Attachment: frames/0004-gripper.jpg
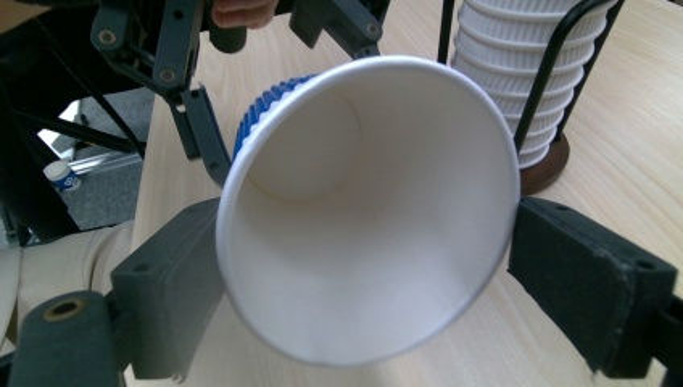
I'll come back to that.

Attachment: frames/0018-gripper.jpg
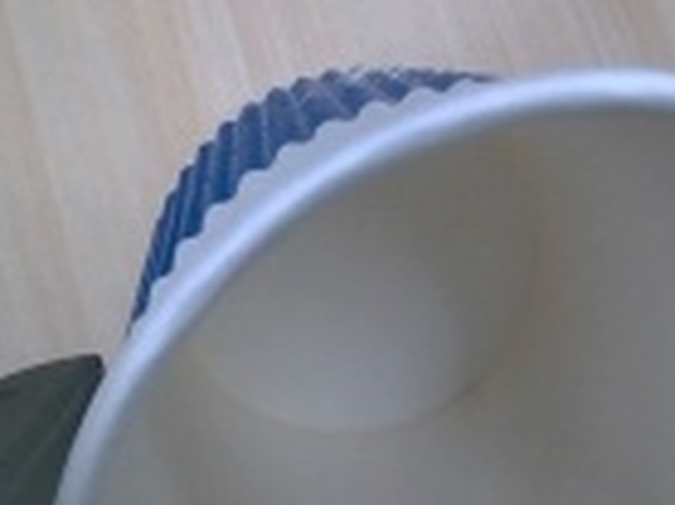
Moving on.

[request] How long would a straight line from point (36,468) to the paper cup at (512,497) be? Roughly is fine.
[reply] 3 in
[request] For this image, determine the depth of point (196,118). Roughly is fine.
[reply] 8 in
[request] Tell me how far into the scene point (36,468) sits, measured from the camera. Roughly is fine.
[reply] 3 in
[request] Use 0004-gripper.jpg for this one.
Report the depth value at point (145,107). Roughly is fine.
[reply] 60 in
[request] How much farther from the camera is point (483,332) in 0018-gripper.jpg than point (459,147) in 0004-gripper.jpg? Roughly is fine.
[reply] 3 in
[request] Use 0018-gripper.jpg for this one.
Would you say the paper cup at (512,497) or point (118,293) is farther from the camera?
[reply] point (118,293)
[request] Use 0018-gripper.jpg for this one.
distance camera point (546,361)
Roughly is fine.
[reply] 6 in
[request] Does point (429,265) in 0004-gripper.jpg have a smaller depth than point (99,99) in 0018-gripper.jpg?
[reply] yes
